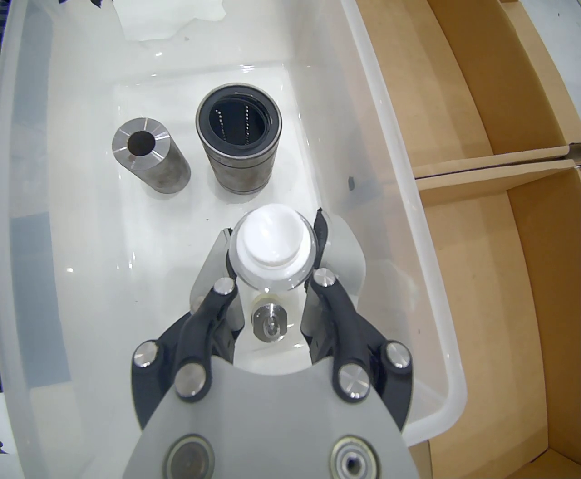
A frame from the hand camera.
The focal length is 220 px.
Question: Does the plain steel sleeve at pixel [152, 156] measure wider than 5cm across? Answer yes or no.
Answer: No.

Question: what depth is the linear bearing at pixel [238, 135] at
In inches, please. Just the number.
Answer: 6.6

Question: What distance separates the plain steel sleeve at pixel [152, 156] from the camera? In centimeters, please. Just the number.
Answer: 14.2

